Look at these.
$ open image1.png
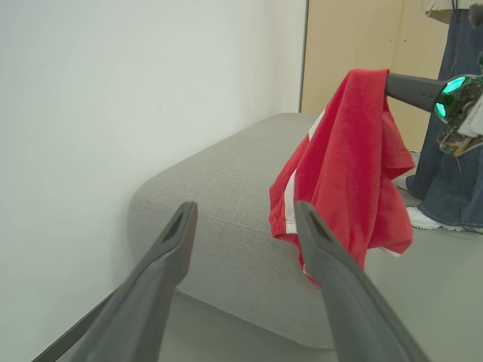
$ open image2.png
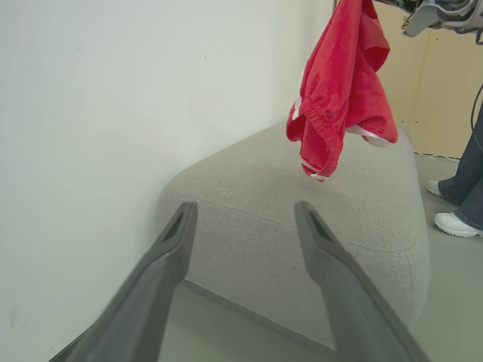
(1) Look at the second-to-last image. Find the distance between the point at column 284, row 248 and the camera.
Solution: 16.2 in.
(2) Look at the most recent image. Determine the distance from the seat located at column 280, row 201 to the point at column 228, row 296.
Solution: I get 9.2 in.
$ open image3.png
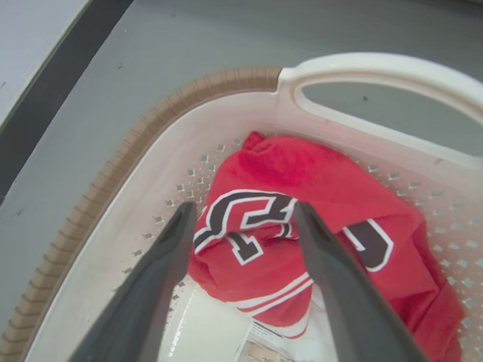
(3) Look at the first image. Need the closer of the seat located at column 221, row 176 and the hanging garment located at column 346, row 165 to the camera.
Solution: It's the hanging garment.
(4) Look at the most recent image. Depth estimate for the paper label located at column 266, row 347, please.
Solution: 8.5 in from the camera.
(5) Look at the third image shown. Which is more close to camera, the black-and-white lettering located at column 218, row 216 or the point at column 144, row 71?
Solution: Should be the black-and-white lettering located at column 218, row 216.
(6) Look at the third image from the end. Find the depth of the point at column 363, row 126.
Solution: 8.7 in from the camera.
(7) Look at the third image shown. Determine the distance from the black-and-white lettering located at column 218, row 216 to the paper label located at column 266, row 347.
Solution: approx 6.1 in
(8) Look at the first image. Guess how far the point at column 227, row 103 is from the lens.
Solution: 37.8 in from the camera.
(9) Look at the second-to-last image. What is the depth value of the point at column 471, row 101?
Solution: 58.7 in, roughly.
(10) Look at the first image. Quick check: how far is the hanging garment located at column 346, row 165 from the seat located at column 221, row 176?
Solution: They're about 14.1 in apart.
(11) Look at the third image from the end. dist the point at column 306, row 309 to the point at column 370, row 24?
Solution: That's roughly 71.6 in.
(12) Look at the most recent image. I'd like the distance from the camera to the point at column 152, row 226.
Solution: The camera is 6.5 in from the point at column 152, row 226.
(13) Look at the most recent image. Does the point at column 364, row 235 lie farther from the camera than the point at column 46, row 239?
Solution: Nope.
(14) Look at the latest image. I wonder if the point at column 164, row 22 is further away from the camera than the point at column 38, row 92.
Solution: Yep.
